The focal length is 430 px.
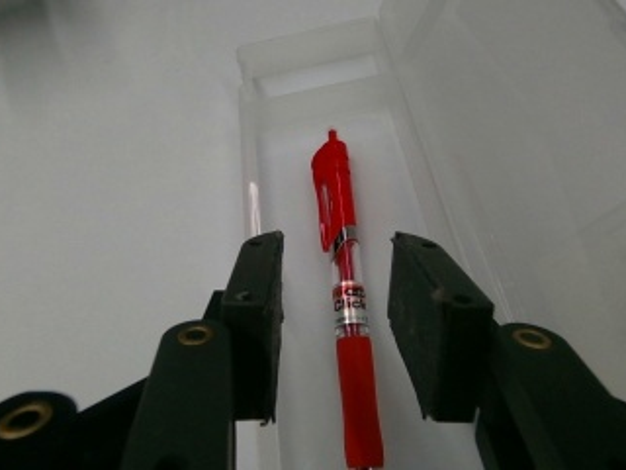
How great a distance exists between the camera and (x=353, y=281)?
0.151 m

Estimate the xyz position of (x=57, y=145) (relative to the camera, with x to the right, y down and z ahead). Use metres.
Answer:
(-0.140, -0.049, 0.226)

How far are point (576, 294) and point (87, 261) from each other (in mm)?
195

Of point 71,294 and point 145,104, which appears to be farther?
point 145,104

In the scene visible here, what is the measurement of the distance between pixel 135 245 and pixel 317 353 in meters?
0.095

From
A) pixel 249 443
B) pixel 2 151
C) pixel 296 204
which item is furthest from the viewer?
pixel 2 151

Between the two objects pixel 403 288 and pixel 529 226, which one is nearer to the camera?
pixel 403 288

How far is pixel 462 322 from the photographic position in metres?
0.072

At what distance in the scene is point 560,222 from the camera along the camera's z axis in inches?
6.49

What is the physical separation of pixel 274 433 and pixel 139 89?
201mm

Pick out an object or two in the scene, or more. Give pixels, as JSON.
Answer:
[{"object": "clear barrel", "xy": [343, 284]}]

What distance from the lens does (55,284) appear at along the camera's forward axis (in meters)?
0.182

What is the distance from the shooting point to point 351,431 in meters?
0.128

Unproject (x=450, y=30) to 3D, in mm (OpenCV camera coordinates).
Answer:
(73, -108, 227)

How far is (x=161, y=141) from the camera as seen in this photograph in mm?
216

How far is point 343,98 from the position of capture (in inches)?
8.38

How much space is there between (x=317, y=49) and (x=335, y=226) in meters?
0.120

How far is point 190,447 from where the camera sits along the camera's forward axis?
48 mm
